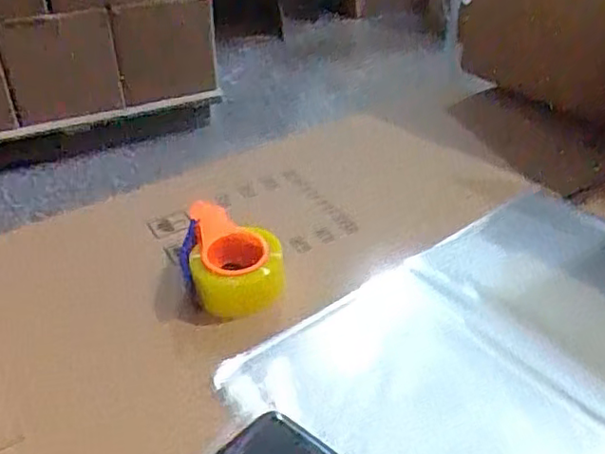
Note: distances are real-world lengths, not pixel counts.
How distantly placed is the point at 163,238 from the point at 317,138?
0.311 m

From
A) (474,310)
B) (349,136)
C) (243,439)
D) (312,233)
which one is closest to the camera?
(243,439)

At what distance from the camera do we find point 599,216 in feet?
2.764

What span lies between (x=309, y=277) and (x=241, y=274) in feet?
0.528

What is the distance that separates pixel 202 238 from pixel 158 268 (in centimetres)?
13.1

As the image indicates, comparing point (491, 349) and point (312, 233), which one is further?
point (312, 233)

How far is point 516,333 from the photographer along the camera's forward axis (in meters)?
0.700

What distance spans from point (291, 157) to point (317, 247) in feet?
0.671

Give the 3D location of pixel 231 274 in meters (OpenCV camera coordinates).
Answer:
(-0.082, 0.055, 0.723)

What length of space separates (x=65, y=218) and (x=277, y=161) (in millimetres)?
333

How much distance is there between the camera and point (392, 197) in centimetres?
91.7

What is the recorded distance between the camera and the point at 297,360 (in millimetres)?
666

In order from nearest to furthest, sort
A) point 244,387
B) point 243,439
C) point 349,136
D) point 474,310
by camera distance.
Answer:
point 243,439 < point 244,387 < point 474,310 < point 349,136

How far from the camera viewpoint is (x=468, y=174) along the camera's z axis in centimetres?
91.4

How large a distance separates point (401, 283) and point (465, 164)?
0.912 ft

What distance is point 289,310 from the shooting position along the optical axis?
2.847ft

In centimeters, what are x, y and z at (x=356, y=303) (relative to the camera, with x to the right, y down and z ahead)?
(6.2, 8.7, 71.6)

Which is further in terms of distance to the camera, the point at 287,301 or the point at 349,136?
the point at 349,136

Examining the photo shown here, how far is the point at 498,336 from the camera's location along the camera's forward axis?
2.271ft

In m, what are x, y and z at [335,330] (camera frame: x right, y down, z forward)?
(0.036, 0.113, 0.686)

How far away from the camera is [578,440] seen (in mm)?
574

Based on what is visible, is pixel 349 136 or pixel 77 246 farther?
pixel 349 136

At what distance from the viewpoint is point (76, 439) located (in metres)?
0.647
